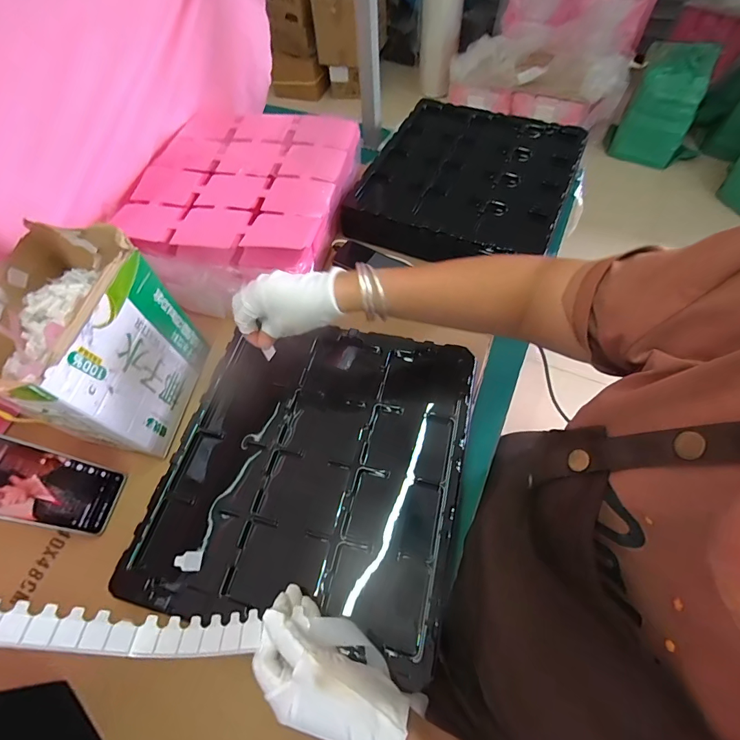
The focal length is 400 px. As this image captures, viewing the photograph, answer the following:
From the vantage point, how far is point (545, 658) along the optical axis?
0.886 feet

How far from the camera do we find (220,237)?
54.6 cm

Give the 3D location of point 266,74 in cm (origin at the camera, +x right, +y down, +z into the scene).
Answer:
(-20.9, -59.5, 80.1)

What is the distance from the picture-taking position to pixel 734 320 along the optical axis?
0.771ft

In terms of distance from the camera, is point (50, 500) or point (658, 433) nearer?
point (658, 433)

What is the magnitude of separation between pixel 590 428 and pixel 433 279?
0.205m

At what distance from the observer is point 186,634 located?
363 mm

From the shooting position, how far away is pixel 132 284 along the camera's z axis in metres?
0.444

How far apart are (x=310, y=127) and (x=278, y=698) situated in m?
0.746

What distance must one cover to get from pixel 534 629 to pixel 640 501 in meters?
0.120

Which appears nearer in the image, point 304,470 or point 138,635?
point 138,635

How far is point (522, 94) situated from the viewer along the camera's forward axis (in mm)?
1983

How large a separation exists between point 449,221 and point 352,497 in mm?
453

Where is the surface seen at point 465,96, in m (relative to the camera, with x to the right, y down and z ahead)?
(0.511, -1.468, 2.136)

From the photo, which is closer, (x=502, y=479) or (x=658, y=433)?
(x=658, y=433)

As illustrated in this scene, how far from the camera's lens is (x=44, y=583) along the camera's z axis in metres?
0.464

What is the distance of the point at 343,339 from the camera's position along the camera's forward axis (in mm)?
552

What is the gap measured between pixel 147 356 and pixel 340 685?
1.308ft

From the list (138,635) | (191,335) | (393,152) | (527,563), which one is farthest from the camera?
(393,152)

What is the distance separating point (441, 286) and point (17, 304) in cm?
47.9

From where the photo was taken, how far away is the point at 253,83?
77.8 centimetres

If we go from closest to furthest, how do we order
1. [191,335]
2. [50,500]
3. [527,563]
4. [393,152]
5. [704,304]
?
[704,304] → [527,563] → [50,500] → [191,335] → [393,152]

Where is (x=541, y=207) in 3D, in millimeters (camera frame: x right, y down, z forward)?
(275, -260, 639)
